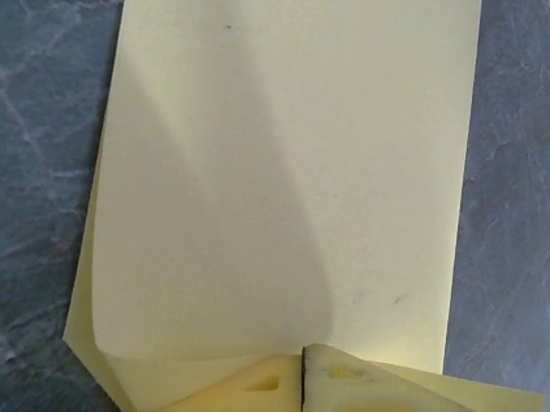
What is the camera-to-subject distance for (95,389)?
0.073 meters

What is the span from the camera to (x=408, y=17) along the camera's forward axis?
116 mm

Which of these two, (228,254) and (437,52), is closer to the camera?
(228,254)

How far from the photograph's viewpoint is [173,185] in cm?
7.8

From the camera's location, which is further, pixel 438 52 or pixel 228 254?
pixel 438 52

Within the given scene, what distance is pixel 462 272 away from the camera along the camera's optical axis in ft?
0.477

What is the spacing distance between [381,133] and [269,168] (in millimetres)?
33

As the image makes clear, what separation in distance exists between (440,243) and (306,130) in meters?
0.058

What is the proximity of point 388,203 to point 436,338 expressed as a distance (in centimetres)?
4.2

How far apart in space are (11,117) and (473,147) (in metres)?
0.123

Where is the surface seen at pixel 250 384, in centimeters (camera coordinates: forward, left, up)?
(8.0, 0.4, -2.7)

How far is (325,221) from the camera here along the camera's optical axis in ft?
0.330

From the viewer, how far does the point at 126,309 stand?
0.246ft

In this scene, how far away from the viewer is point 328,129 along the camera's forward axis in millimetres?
100

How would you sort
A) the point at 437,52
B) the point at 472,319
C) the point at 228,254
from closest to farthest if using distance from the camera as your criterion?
the point at 228,254, the point at 437,52, the point at 472,319

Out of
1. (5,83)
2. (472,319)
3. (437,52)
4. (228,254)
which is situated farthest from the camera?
(472,319)

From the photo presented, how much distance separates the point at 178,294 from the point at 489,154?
11.3cm

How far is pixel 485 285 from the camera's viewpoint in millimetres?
157

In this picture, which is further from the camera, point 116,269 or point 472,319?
point 472,319

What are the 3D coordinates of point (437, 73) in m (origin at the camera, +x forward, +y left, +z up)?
(0.127, -0.041, 0.034)

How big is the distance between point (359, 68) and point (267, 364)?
0.201 feet

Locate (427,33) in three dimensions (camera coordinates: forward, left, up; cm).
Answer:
(12.2, -3.7, 4.2)

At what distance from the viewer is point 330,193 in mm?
101
